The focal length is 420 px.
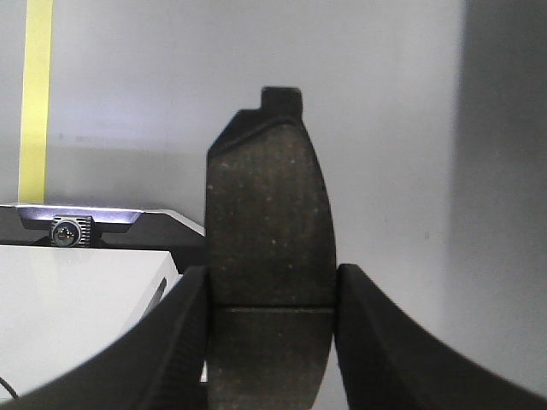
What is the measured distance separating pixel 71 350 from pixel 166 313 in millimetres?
513

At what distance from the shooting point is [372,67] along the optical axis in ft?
3.443

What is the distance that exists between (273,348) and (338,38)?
1.021 meters

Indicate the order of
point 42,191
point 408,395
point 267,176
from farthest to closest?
point 42,191
point 267,176
point 408,395

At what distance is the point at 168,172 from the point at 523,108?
892 mm

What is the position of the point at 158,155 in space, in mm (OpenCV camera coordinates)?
(-280, -92, 1043)

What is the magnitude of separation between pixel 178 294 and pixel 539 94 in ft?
3.890

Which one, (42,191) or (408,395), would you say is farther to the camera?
(42,191)

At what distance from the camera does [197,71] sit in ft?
3.347

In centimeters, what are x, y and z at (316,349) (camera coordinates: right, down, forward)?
(1.4, 4.9, 13.2)

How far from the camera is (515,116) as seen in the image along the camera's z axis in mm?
1069

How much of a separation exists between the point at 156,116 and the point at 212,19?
0.271 meters

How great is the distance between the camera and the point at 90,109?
40.52 inches

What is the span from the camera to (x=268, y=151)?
128mm

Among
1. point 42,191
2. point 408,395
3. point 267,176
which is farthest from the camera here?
point 42,191

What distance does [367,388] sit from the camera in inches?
3.51

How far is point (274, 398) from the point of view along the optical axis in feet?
0.460

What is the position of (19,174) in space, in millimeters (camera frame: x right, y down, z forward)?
(-608, -43, 1027)

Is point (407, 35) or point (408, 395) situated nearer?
point (408, 395)

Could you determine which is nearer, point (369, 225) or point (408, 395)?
point (408, 395)

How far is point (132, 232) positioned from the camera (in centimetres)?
85.3

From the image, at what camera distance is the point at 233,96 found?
1016 mm

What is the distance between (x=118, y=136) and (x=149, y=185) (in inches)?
5.68
